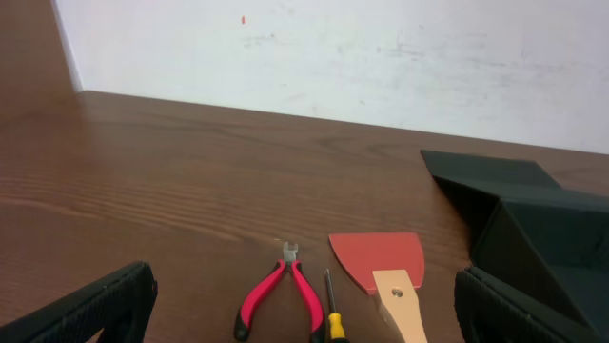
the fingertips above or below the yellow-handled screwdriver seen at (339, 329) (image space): above
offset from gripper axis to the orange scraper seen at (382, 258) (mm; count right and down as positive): (75, 141)
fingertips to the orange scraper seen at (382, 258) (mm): 231
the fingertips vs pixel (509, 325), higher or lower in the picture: higher
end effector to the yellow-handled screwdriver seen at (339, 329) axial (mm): 93
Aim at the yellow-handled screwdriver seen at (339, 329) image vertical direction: down
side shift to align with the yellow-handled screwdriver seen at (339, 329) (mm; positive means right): 26
